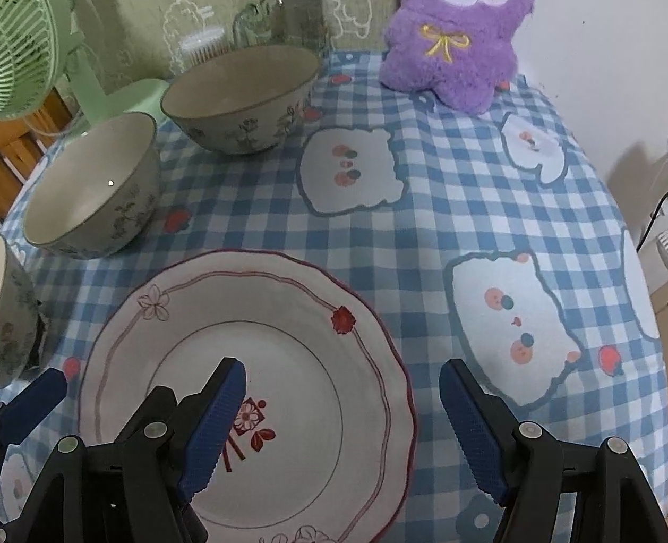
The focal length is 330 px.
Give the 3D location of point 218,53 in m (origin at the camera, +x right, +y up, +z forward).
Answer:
(-0.128, 0.240, 0.286)

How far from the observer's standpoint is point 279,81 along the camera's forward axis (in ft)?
0.802

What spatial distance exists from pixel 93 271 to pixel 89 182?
7.5 centimetres

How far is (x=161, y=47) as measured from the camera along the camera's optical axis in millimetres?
321

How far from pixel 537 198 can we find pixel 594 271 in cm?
7.6

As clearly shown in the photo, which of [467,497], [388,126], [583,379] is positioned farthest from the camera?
[388,126]

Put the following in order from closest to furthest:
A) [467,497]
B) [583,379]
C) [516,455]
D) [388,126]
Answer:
[516,455] < [467,497] < [583,379] < [388,126]

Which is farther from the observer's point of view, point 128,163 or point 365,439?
point 128,163

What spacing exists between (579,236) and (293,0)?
0.322 meters

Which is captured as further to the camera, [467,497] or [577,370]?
[577,370]

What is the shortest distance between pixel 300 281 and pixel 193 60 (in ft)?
0.984

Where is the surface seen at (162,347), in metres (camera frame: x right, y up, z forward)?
(-0.101, -0.044, 0.169)

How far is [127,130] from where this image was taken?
202 millimetres

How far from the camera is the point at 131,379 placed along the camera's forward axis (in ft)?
0.509

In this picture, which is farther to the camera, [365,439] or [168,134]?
[168,134]

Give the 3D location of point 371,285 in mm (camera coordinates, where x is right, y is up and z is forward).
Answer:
(22, -8, 195)

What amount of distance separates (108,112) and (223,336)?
0.339 metres

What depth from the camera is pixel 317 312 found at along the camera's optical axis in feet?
0.529

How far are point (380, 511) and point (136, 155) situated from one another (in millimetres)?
271

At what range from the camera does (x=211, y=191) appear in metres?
0.243

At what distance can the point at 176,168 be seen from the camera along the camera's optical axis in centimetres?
26.2

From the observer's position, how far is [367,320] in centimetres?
15.1

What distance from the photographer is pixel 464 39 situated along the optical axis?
222 millimetres
